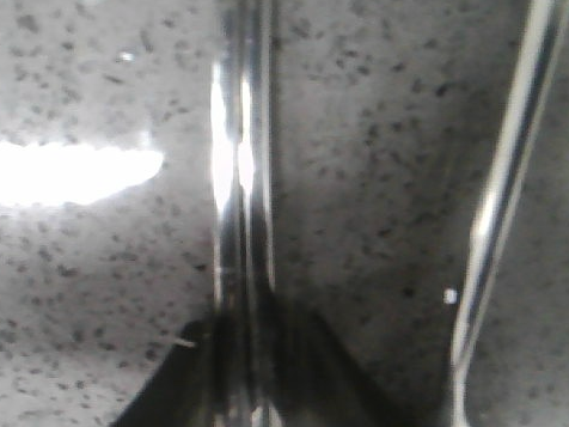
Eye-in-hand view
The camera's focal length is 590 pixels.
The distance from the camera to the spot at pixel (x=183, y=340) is 103 millimeters.
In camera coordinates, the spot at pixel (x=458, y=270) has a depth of 126 millimeters.
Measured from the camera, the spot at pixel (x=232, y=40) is 107 millimeters away.
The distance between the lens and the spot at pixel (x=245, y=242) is 117 millimeters.
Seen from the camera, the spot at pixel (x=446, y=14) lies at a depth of 110 millimeters.
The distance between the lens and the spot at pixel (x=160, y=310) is 122 millimeters.
